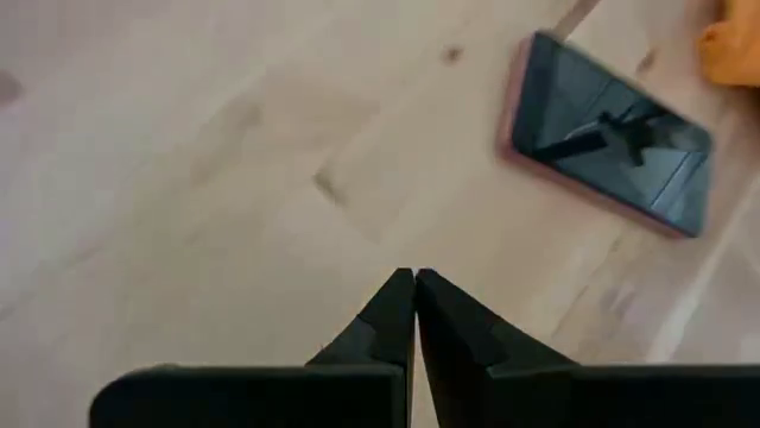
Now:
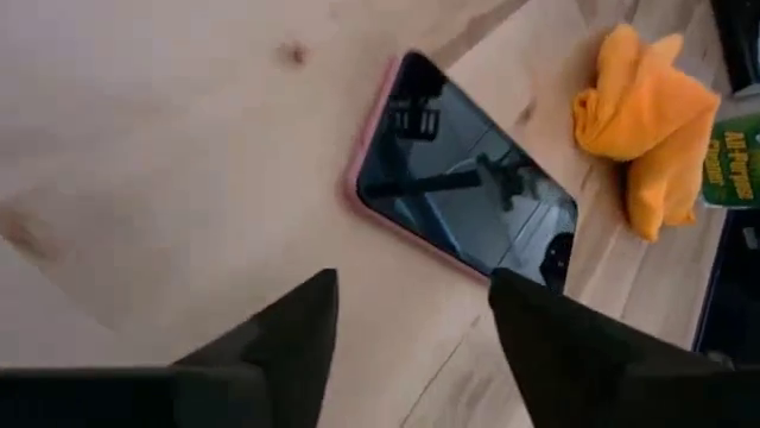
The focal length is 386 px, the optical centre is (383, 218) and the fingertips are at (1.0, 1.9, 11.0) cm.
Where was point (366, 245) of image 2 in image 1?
[520, 184]
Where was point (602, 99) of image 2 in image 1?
[733, 28]
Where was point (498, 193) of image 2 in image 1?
[626, 149]
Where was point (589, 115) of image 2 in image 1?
[718, 48]
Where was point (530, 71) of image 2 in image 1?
[647, 23]
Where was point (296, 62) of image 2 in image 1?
[452, 60]
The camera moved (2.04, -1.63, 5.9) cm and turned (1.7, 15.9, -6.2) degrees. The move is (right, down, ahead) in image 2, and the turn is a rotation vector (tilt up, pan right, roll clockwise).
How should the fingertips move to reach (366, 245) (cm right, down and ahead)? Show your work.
Match in image 1: (520, 184)
Lens distortion: small
With the camera's turn undone = (520, 184) rotated by (-1.7, -15.9, 6.2) degrees = (410, 206)
Parallax in x = 410 - 366 = 44 px
Pixels from centre = 410 - 383 = 27 px
Depth = (focal length * move right - pixels from centre * move ahead) / parallax = (386 * 2.04 - 27 * 5.9) / 44 = (787.44 - 159.3) / 44 = 628.14 / 44 = 14.3 cm
Right of the camera = (x - centre x) * depth / focal length = (366 - 383) * 14.3 / 386 = -0.6 cm
Down from the camera = (y - centre y) * depth / focal length = (245 - 218) * 14.3 / 386 = 1.0 cm
From the fingertips = (right, down, depth) - fingertips = (-0.6, 1.0, 14.3) - (1.0, 1.9, 11.0) = (-1.6, -0.9, 3.3) cm
Would closing now pinch that exact spot? no
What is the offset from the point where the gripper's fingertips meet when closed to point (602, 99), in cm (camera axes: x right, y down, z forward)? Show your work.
Match in image 1: (733, 28)
Lens distortion: small
With the camera's turn undone = (733, 28) rotated by (-1.7, -15.9, 6.2) degrees = (585, 100)
Parallax in x = 585 - 602 = -17 px
Pixels from centre = 585 - 383 = 202 px
Depth = (focal length * move right - pixels from centre * move ahead) / parallax = (386 * 2.04 - 202 * 5.9) / (-17) = (787.44 - 1191.8) / (-17) = -404.36 / (-17) = 23.8 cm
Right of the camera ~ 13.7 cm
Down from the camera ~ -7.4 cm
From the fingertips = (right, down, depth) - fingertips = (13.7, -7.4, 23.8) - (1.0, 1.9, 11.0) = (12.7, -9.3, 12.8) cm
Would closing now pinch that exact spot? no
